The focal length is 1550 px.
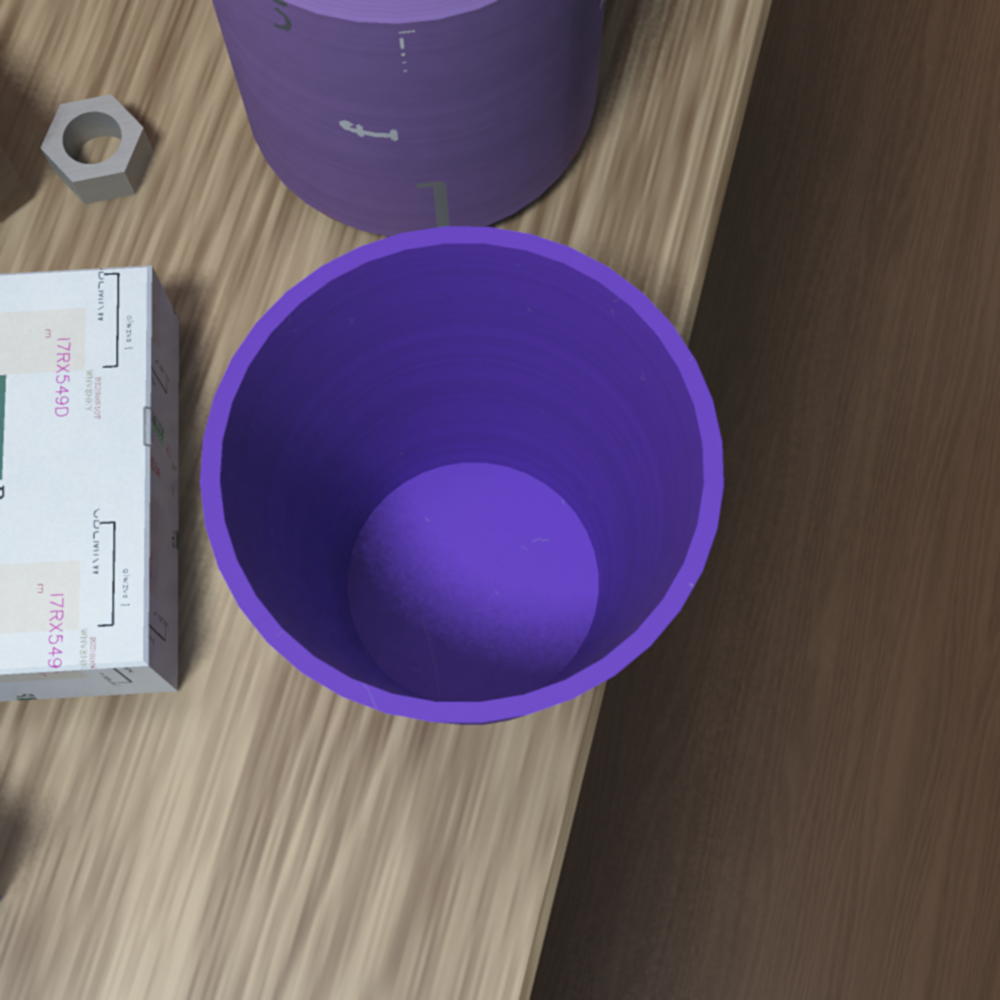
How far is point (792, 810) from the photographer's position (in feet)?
3.18

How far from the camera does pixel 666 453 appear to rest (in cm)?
25.7

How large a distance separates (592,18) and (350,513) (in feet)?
0.34

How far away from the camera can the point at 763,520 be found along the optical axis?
1024 mm

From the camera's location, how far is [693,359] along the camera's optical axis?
24.2 cm

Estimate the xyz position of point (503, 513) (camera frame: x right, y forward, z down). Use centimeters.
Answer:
(0.1, 31.3, 0.3)

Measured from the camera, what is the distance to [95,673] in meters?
0.28

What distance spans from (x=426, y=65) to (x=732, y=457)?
78.9 cm

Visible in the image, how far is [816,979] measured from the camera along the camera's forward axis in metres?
0.94

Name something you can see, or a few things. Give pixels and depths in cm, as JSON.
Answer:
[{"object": "nut", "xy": [87, 127], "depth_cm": 33.9}]

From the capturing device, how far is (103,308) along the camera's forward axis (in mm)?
301

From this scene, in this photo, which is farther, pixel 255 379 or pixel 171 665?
pixel 171 665

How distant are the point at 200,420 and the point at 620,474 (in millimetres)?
95

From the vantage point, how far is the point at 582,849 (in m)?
0.96

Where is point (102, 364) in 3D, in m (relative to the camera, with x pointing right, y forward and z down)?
(-0.076, 0.298, -0.026)

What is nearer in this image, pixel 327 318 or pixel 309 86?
pixel 327 318

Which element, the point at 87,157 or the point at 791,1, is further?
the point at 791,1

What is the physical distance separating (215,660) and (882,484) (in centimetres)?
78.7
